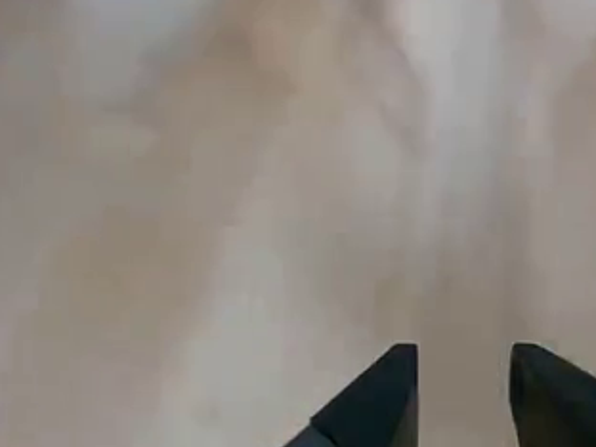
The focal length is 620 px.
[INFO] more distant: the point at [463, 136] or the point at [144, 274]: the point at [463, 136]
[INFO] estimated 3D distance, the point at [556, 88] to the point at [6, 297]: 0.225 metres
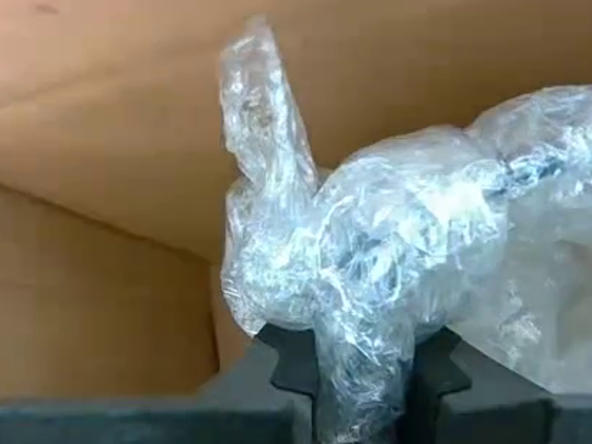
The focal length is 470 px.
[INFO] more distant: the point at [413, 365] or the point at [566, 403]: the point at [413, 365]
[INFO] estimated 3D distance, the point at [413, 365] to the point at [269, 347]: 0.022 metres
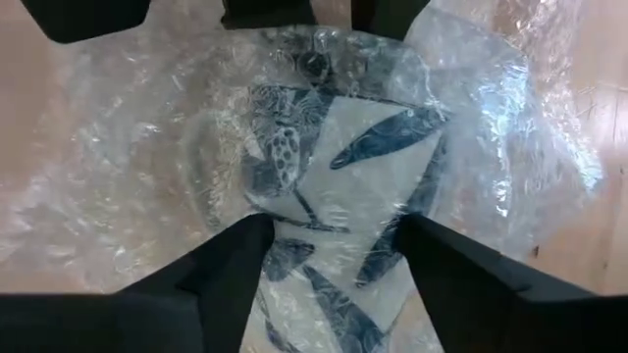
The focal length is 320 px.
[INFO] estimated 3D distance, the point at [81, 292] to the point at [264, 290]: 0.109 metres
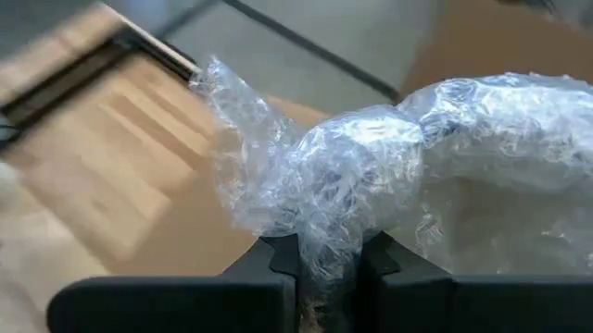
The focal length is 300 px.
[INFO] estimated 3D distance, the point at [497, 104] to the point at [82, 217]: 0.522 metres
